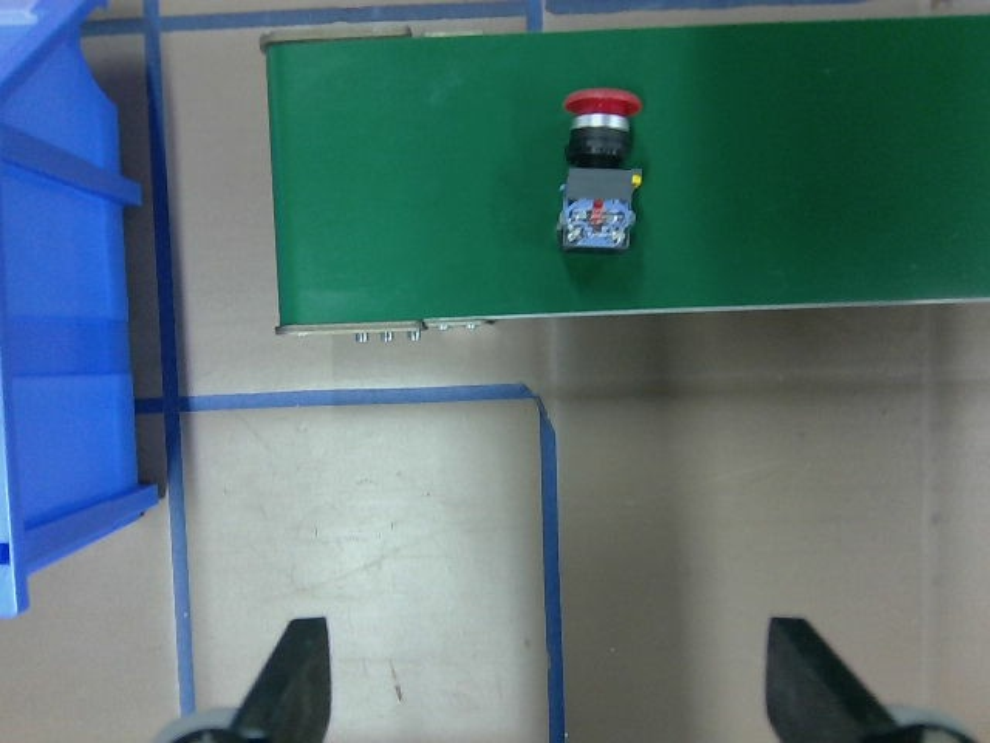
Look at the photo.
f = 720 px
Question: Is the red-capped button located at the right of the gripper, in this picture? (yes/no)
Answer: Yes.

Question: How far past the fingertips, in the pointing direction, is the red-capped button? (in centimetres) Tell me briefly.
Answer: 23.5 centimetres.

